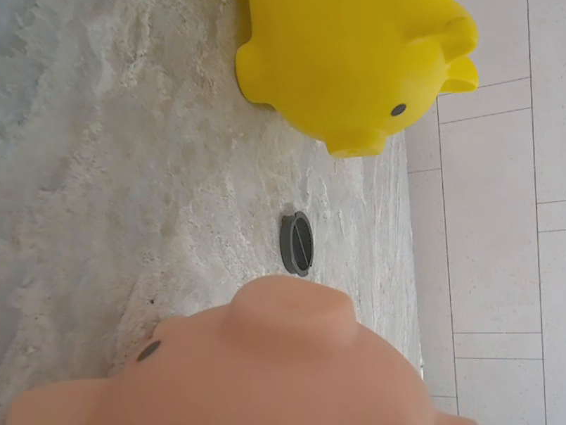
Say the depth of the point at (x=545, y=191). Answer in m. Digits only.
0.67
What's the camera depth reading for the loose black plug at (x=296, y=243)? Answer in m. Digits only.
0.28
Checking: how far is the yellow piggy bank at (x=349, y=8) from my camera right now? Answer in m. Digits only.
0.22
